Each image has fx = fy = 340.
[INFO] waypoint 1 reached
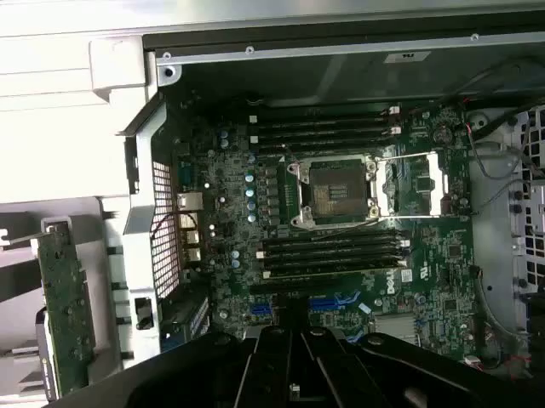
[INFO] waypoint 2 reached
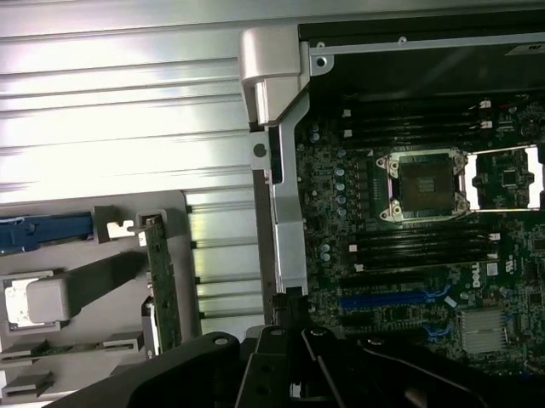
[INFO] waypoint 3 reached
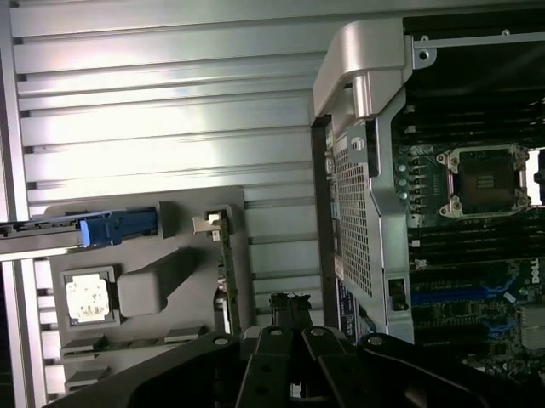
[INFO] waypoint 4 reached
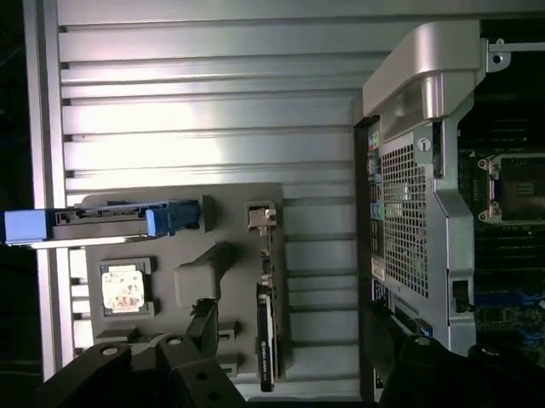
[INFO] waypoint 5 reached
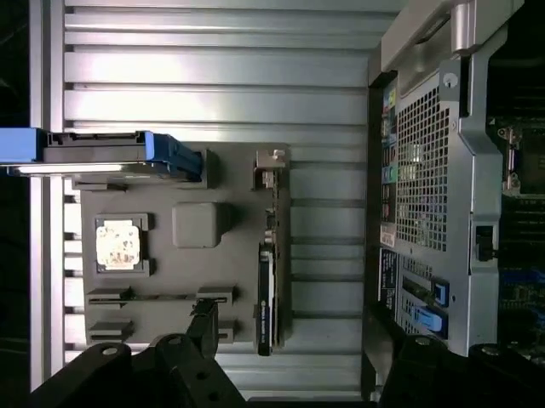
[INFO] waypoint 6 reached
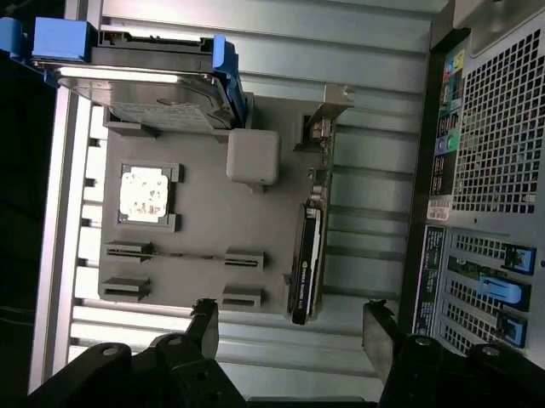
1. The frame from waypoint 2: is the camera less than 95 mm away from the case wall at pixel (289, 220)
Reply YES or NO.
NO
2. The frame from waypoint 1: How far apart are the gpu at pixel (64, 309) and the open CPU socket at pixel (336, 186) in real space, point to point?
285 mm
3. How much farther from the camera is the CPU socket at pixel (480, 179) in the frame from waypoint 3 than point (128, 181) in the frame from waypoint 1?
133 mm
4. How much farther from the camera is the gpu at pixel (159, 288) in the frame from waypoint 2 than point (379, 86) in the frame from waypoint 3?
96 mm
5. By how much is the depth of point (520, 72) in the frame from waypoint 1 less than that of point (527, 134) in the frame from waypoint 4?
62 mm
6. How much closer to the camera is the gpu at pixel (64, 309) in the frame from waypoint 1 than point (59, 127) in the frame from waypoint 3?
61 mm
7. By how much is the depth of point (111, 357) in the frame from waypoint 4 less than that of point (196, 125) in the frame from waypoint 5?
258 mm
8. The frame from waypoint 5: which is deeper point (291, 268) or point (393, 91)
Point (291, 268)
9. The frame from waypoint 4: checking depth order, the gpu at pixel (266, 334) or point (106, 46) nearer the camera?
The gpu at pixel (266, 334)
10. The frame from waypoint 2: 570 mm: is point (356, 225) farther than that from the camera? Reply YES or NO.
NO
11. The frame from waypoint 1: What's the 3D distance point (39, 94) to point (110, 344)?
284 mm
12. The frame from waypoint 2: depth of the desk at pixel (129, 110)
361 mm
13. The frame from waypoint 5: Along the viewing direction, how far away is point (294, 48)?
345 mm
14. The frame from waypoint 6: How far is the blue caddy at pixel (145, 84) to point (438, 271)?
286 mm
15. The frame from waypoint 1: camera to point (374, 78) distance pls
283 mm
